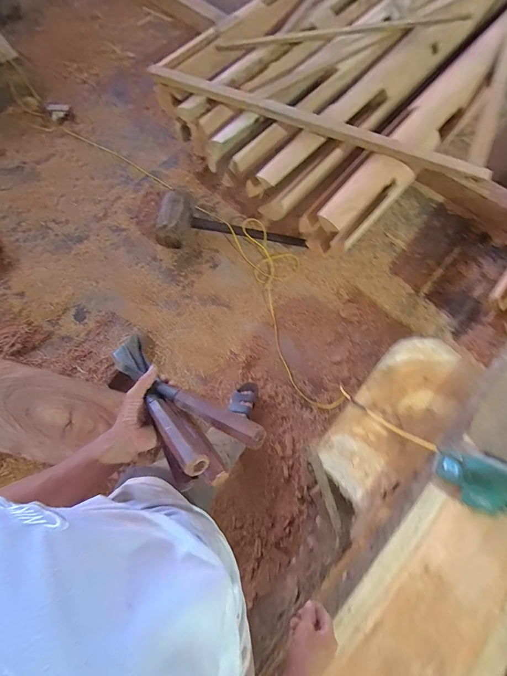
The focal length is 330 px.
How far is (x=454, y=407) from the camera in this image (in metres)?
1.08

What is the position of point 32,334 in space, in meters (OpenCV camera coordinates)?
(-1.033, -0.014, 1.563)

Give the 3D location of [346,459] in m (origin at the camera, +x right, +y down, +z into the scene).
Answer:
(0.281, 0.368, 1.014)

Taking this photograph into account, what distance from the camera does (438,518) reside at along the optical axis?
876 millimetres

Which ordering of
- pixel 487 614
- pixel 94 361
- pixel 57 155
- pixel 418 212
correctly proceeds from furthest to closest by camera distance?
pixel 57 155 → pixel 418 212 → pixel 94 361 → pixel 487 614

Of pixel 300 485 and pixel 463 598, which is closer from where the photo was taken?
pixel 463 598

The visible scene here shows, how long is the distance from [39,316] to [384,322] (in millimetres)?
1622

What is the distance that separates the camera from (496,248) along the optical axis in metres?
1.67

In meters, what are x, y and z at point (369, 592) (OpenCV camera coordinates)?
(0.282, 0.620, 0.812)

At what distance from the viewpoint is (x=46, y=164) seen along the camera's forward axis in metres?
2.05

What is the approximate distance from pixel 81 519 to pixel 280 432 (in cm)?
109.4

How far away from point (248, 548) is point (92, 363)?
956mm

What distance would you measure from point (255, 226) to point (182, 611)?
1.62 metres

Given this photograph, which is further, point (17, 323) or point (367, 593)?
point (17, 323)

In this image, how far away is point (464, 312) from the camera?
60.85 inches

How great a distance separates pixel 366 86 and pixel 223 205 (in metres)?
0.95

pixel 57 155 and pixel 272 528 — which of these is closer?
pixel 272 528

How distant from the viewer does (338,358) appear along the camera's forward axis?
1480 millimetres

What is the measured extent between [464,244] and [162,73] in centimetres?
180.1

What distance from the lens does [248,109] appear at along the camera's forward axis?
5.503 ft

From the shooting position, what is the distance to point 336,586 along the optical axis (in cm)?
84.7

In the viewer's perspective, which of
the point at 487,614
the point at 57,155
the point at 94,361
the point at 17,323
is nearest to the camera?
the point at 487,614

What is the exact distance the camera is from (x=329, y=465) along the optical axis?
996mm
